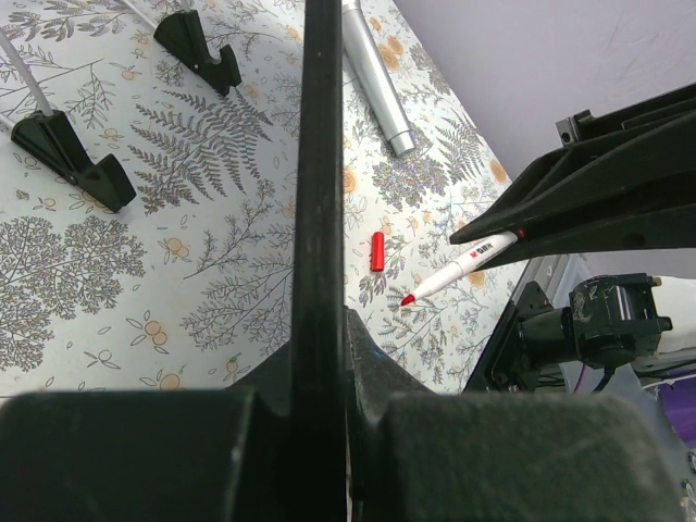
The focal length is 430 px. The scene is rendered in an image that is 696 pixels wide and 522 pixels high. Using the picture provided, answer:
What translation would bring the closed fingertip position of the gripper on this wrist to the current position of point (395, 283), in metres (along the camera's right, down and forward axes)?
(0.056, 0.000, 0.273)

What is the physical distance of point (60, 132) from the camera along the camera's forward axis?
9.51 inches

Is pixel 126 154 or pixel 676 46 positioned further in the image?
pixel 676 46

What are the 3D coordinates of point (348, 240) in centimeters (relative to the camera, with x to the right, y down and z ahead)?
(0.8, -2.3, 40.1)

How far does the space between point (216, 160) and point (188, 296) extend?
0.12 meters

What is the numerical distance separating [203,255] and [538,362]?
411 millimetres

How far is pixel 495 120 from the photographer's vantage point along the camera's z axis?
0.69 meters

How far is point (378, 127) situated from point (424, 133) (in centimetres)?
8.9

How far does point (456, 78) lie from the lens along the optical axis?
2.245 feet

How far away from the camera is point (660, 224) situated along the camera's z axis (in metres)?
0.18

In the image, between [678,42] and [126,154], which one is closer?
[126,154]

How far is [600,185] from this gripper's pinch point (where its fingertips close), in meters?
0.14

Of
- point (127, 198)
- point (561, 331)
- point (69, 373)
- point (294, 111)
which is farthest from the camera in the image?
point (561, 331)

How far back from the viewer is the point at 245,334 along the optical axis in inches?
12.08

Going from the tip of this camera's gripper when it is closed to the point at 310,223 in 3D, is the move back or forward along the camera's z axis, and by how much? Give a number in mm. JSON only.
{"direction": "back", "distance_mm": 79}

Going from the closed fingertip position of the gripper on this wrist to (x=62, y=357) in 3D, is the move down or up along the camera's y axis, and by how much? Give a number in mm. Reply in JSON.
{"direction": "down", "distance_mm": 33}

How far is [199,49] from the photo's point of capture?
34.1 cm

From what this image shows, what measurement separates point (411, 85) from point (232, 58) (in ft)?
0.99

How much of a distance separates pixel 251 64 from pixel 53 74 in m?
0.17

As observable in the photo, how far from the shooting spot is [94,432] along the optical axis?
32 mm

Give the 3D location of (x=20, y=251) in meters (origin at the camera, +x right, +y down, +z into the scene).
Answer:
(-0.182, -0.007, 0.240)

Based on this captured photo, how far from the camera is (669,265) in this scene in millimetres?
669

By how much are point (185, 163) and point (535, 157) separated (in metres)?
0.57

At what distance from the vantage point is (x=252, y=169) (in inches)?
14.24

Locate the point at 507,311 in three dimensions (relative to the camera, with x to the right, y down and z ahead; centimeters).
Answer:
(20.8, 5.8, 52.8)

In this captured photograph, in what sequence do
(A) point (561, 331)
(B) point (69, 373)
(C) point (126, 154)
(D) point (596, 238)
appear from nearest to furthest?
(D) point (596, 238) < (B) point (69, 373) < (C) point (126, 154) < (A) point (561, 331)

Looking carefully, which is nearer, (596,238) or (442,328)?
(596,238)
